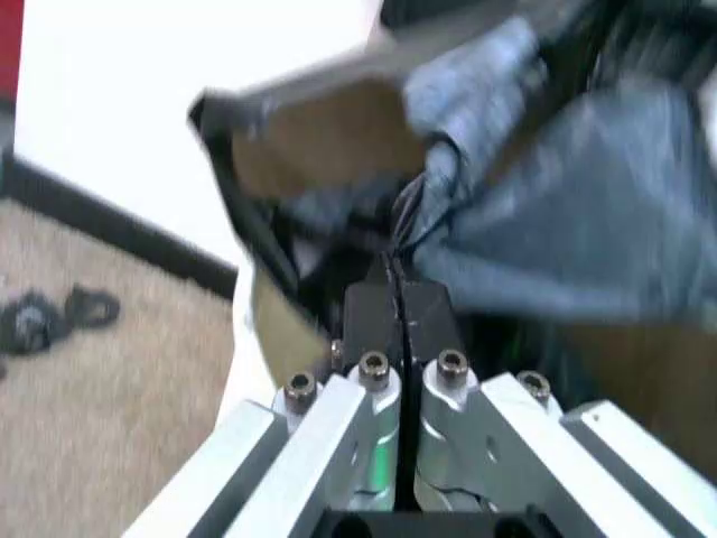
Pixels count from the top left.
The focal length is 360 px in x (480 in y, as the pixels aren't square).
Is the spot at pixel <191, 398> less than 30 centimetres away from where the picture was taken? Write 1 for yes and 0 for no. 0
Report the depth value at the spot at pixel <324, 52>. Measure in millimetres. 493 millimetres.
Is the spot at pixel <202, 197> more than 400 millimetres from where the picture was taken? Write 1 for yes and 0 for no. 1
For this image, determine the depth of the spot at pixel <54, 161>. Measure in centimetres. 51 centimetres.
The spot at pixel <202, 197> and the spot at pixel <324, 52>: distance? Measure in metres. 0.24 metres.
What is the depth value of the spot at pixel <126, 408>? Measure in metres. 0.42 metres.
